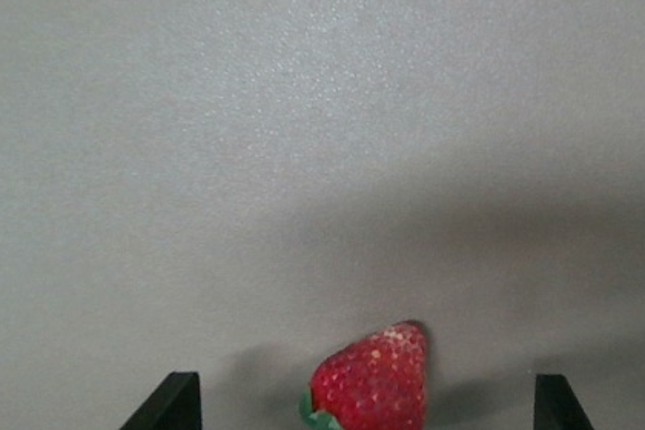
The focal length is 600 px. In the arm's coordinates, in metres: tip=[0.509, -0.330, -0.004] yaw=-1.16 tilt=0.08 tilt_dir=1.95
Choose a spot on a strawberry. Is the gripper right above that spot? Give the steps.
Strawberry: at (364, 396)
Where the gripper would land: (368, 390)
Gap right in the picture ≈ 0.003 m
Gap up in the picture ≈ 0.009 m
Picture right, in the arm's axes = (cos(yaw), sin(yaw)) = (cos(-1.16), sin(-1.16)) = (0.399, -0.917)
Picture up, in the arm's axes = (-sin(yaw), cos(yaw)) = (0.917, 0.399)
Move = gap right · picture right + gap up · picture up = 0.003 · (0.399, -0.917) + 0.009 · (0.917, 0.399) = (0.009, 0.001) m
New position = tip + move = (0.509, -0.330) + (0.009, 0.001) = (0.518, -0.329) m
Distance to move = √(0.009² + 0.001²) = 0.009 m
Lined up (within 0.02 m)? 0.009 < 0.02, so yes
